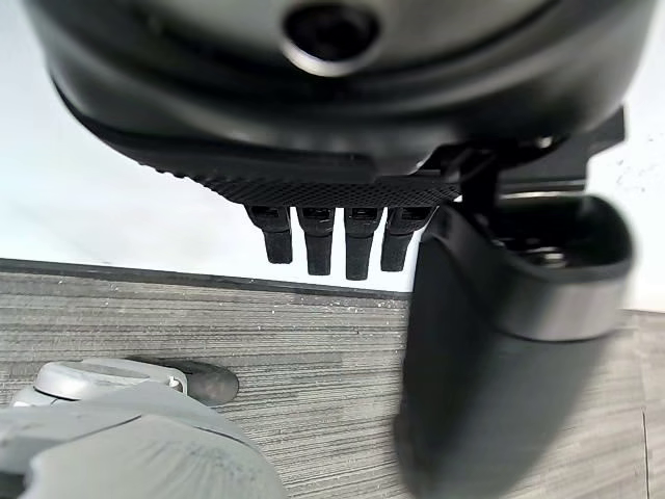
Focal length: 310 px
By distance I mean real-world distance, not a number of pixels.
The estimated distance from pixel <162, 273> to pixel <89, 248> is 10.6 centimeters.
Along the camera's viewing axis, pixel <40, 309> is 46.1 centimeters out.
Pixel <389, 199> has a depth from the camera of 8.2 centimeters.
The segment joining pixel <40, 309> and pixel <451, 261> has a length of 61.8 centimeters.
The straight-line distance between pixel <569, 215> and pixel <389, 199> is 3.9 centimeters.
The scene depth at pixel <59, 81> is 5.2 centimeters.
